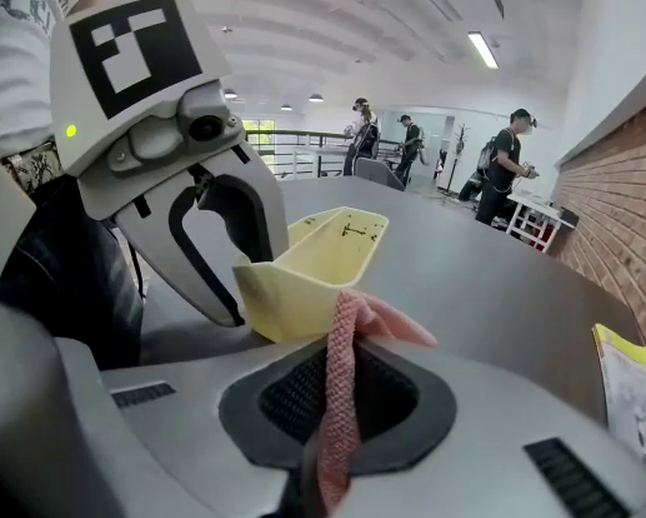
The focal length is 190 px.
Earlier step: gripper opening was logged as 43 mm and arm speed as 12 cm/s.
Question: Kindly provide the distance between point [313, 203] and the cloth at pixel [344, 353]. A rough figure will do.
Answer: Around 492 mm, point to point.

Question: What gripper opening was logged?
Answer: The logged gripper opening was 43 mm.

Question: How far away does point [233, 185] sit from the point where this was shot? A rough figure will do.
Answer: 111 mm from the camera.

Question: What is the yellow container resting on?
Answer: The grey table

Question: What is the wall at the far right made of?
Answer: Brick

Question: Can you see whether point [313, 203] or the cloth at pixel [344, 353] is farther from the camera?
Answer: Point [313, 203] is deeper.

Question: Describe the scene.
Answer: A gripper with a black-and-white marker is at a yellow container on a grey table, with a pink cloth in the foreground. Behind the table, several people wearing caps stand in a bright, white-ceilinged room with a railing. A brick wall runs along the right side.

